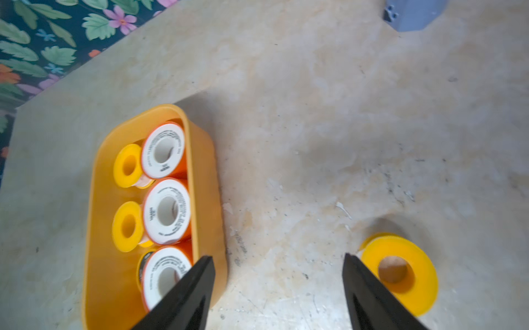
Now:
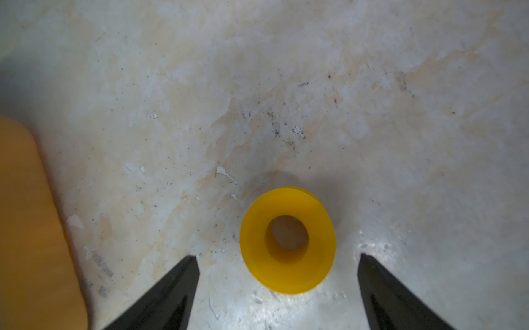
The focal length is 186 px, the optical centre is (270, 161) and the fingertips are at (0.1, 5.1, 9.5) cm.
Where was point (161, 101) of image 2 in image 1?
[303, 144]
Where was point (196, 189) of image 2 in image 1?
[318, 212]
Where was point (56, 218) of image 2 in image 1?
[219, 202]
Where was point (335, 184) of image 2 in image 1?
[435, 244]
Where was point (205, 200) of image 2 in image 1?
[323, 222]
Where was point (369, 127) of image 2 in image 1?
[475, 209]
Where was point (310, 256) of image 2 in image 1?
[416, 294]
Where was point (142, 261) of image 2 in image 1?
[269, 250]
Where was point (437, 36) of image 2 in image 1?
out of view
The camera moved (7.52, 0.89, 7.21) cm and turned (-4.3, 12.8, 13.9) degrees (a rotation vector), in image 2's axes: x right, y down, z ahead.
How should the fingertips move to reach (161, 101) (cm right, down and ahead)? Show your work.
Match in image 1: (303, 144)
Lens distortion: small
With the camera's turn undone = (303, 144) rotated by (4.3, -12.8, -13.9) degrees = (255, 128)
Parallax in x = 255 - 161 = 94 px
Pixels from centre = 255 - 270 = -15 px
Depth = (focal length * move right - pixels from centre * move ahead) / parallax = (186 * 7.52 - (-15) * 7.21) / 94 = (1398.72 - (-108.15)) / 94 = 1506.87 / 94 = 16.0 cm
Right of the camera: about -9.4 cm
Down from the camera: about -4.8 cm
From the fingertips = (right, down, depth) - fingertips = (-9.4, -4.8, 16.0) - (0.1, 5.1, 9.5) = (-9.5, -9.9, 6.5) cm
Would closing now pinch that exact spot? no
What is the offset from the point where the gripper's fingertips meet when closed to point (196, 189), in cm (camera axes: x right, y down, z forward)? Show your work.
Match in image 1: (318, 212)
Lens distortion: small
With the camera's turn undone = (318, 212) rotated by (4.3, -12.8, -13.9) degrees = (284, 188)
Parallax in x = 284 - 196 = 88 px
Pixels from centre = 284 - 270 = 14 px
Depth = (focal length * move right - pixels from centre * move ahead) / parallax = (186 * 7.52 - 14 * 7.21) / 88 = (1398.72 - 100.94) / 88 = 1297.78 / 88 = 14.7 cm
Right of the camera = (x - centre x) * depth / focal length = (196 - 270) * 14.7 / 186 = -5.8 cm
Down from the camera = (y - centre y) * depth / focal length = (189 - 161) * 14.7 / 186 = 2.2 cm
From the fingertips = (right, down, depth) - fingertips = (-5.8, 2.2, 14.7) - (0.1, 5.1, 9.5) = (-5.9, -2.9, 5.2) cm
Would closing now pinch that exact spot? no
